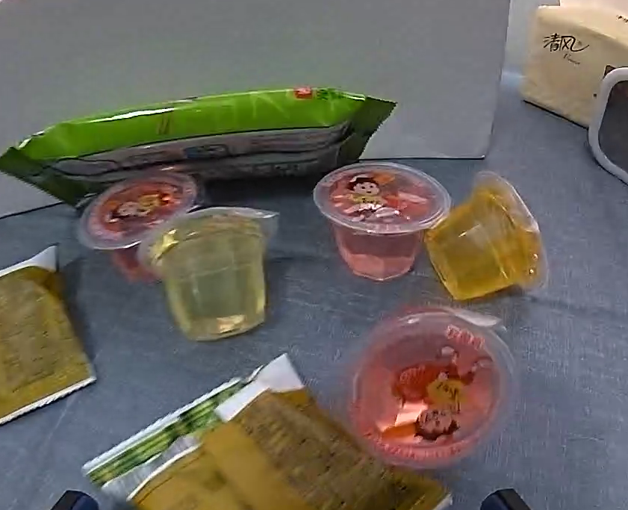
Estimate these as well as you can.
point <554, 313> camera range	15.6 centimeters
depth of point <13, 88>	17.6 centimeters
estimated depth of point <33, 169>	16.2 centimeters
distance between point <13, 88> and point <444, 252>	20.3 centimeters
